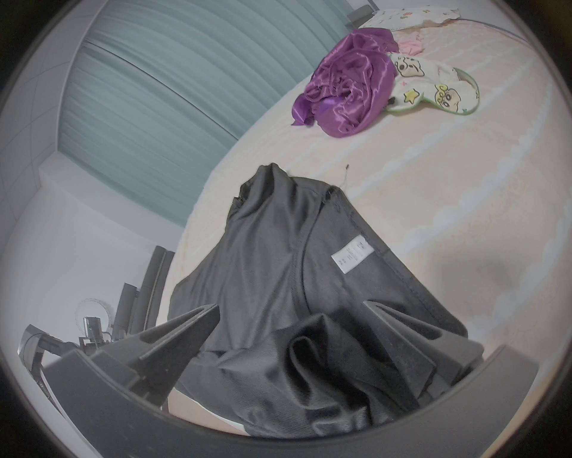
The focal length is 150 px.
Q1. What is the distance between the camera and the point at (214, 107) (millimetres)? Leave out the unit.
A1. 1116

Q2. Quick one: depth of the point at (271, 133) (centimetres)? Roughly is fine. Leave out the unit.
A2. 49

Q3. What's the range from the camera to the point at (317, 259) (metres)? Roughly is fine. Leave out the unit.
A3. 0.15

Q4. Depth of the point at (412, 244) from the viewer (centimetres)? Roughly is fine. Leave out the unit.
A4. 10

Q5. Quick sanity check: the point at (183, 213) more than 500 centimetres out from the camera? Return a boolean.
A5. false

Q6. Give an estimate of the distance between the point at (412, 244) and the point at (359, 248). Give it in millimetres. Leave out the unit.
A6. 42

